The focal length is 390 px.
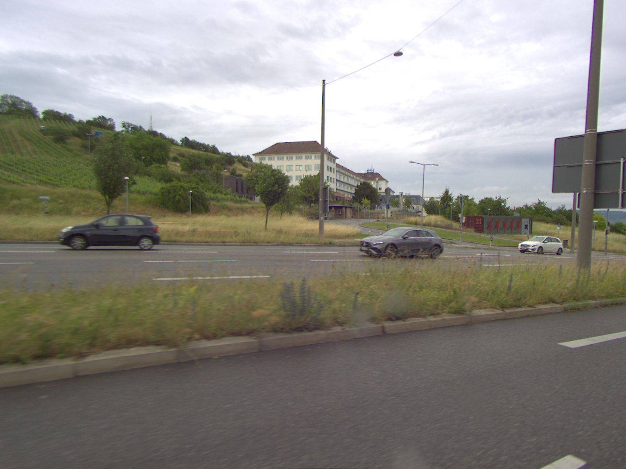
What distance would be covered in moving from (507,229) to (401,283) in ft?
209

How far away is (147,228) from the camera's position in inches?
660

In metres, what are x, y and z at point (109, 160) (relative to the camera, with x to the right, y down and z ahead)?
(-15.23, -5.31, 29.53)

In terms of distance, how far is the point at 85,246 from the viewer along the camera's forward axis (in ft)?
56.3

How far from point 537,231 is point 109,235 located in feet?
215

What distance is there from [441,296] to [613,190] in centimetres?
837

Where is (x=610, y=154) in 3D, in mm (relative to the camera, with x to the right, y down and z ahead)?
(8840, -2291, 11163)

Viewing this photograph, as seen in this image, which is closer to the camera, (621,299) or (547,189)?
(621,299)

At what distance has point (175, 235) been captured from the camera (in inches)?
685

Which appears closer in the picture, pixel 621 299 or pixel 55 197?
pixel 621 299

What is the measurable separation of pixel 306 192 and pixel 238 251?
59.8 m

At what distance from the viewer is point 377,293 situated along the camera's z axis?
6406mm

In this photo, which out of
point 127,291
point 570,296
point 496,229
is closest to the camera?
point 127,291

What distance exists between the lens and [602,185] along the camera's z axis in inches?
464

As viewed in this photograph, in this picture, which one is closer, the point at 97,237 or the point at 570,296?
the point at 570,296

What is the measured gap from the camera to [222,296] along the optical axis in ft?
21.9

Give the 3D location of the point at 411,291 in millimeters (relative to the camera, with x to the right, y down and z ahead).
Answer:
(1914, 1078, 7444)

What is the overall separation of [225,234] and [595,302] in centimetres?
2192

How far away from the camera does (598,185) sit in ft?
38.9

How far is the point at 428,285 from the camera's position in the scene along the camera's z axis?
26.5 feet

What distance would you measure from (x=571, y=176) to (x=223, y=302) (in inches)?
478

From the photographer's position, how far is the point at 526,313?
24.9 ft

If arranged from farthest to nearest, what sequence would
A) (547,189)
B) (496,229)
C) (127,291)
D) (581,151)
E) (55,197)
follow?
(496,229) → (55,197) → (547,189) → (581,151) → (127,291)
